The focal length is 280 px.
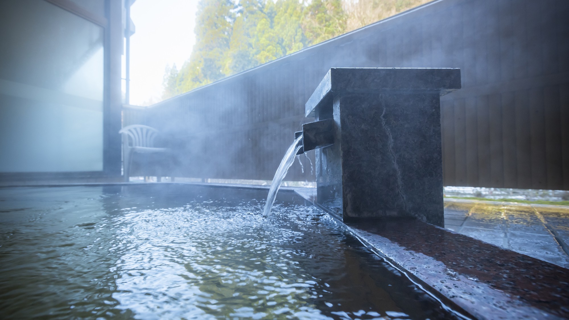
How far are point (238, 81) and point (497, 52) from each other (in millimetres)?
4290

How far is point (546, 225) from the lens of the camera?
1.76 m

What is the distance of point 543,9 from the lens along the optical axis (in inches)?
103

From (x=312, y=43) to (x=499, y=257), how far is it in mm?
14079

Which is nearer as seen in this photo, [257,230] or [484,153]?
[257,230]

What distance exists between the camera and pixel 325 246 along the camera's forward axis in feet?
3.31

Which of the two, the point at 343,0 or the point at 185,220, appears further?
the point at 343,0

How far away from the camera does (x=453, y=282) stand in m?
0.61

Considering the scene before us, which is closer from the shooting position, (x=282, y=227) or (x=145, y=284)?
(x=145, y=284)

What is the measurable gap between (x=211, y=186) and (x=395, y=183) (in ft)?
10.2

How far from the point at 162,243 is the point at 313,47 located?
156 inches

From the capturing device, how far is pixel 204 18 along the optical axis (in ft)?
60.1

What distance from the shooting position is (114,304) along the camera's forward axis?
59 cm

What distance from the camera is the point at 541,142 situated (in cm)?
258

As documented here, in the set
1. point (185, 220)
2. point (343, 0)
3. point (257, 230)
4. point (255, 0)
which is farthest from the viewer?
point (255, 0)

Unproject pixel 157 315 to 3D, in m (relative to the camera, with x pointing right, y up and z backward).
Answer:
(-0.25, -0.30, -0.54)

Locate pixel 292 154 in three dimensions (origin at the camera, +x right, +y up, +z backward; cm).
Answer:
(5, 4, -183)

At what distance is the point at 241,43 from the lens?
15.7 meters

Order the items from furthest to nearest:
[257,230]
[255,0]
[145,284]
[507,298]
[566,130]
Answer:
[255,0] > [566,130] > [257,230] > [145,284] > [507,298]

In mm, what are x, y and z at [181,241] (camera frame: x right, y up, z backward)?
(-406, -322, -1088)

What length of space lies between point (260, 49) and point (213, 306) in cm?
1555

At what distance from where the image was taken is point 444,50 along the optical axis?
3.14 m

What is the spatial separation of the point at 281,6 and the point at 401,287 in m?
16.7
